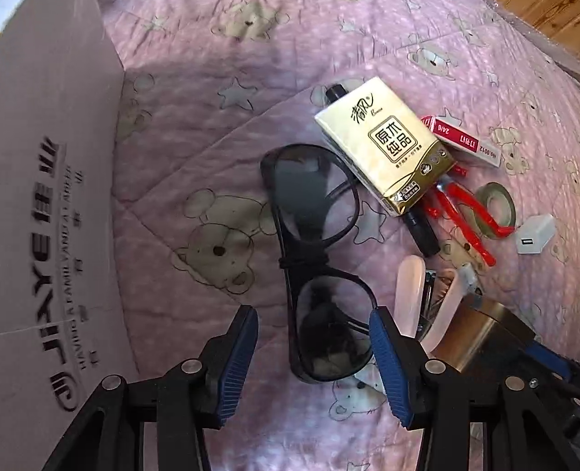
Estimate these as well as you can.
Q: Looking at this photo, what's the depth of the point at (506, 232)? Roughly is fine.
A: 18 centimetres
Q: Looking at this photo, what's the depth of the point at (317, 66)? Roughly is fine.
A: 19 centimetres
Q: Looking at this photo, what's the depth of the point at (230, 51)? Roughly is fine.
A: 18 centimetres
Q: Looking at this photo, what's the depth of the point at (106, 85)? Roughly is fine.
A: 14 centimetres
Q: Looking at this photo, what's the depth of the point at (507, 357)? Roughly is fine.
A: 11 centimetres
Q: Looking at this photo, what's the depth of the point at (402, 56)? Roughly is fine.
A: 21 centimetres
